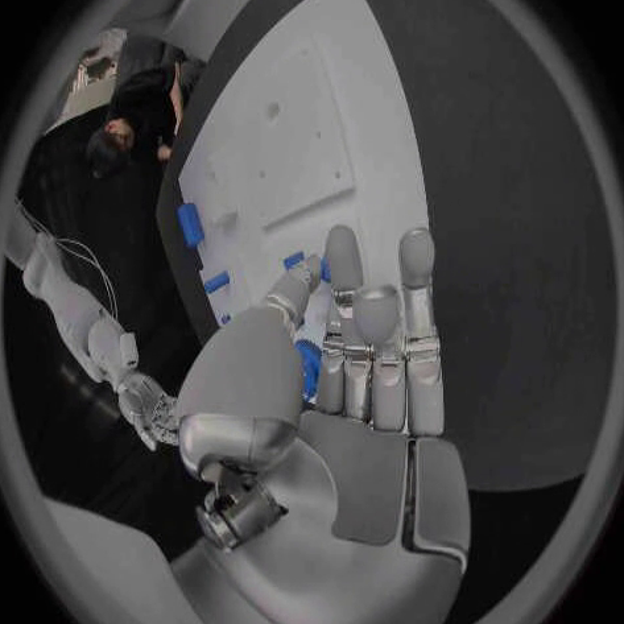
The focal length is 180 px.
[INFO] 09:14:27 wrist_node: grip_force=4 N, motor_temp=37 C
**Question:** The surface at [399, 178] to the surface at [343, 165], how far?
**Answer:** About 4.1 cm apart.

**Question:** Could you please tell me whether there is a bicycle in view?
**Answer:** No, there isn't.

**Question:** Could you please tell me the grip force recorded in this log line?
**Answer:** It is 4 N.

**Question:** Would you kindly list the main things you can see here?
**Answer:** Robotic hands, blue objects, a white surface, a person, and cables.

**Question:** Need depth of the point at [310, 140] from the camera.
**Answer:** About 11.8 cm.

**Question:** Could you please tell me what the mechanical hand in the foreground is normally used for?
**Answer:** It is normally used for gripping and handling objects.

